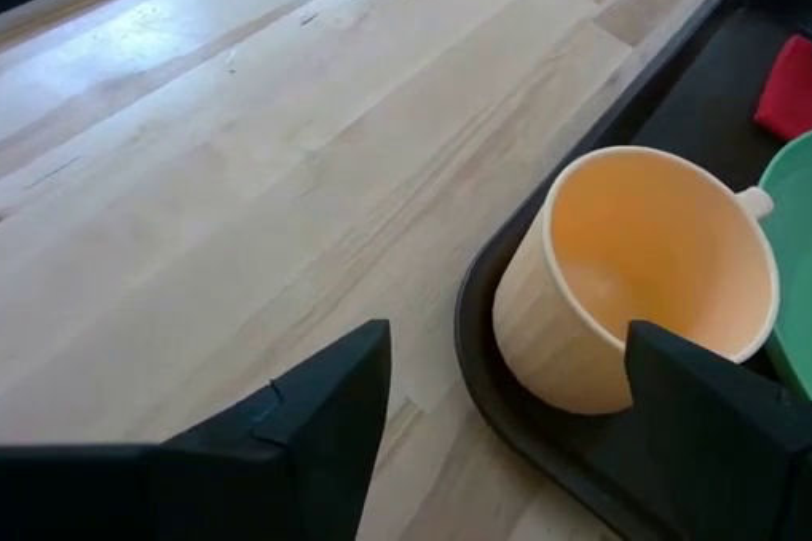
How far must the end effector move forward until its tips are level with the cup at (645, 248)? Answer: Roughly 12.2cm.
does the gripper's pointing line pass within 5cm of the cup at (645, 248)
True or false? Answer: False.
